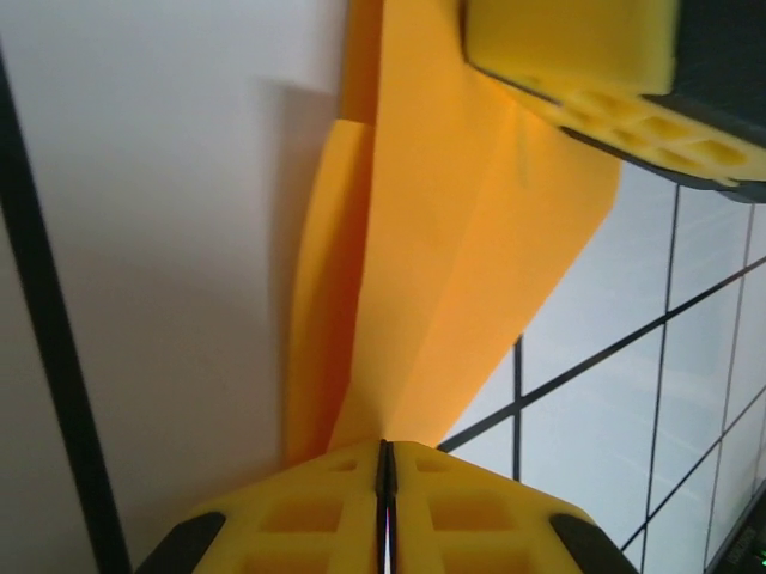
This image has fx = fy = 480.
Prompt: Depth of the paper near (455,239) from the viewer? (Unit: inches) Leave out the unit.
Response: 4.1

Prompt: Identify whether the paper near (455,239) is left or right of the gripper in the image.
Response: right

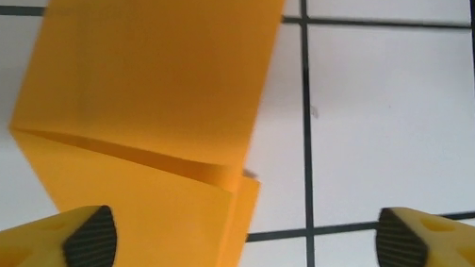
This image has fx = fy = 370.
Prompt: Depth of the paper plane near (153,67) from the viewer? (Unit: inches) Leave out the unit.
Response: 6.4

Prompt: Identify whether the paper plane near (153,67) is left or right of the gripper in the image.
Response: left

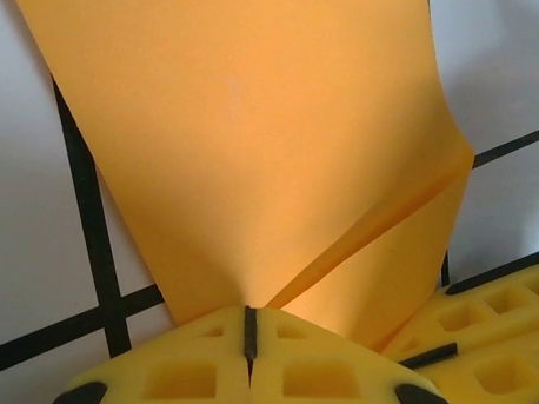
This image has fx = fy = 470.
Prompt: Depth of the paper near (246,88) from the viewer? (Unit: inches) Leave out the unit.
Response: 3.7

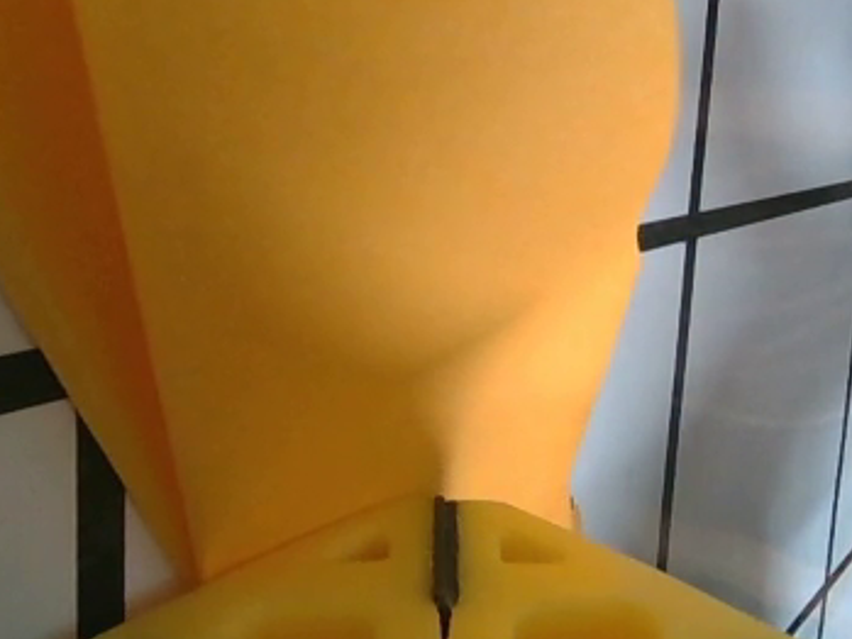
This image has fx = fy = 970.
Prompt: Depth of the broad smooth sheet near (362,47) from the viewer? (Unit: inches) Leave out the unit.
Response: 3.2

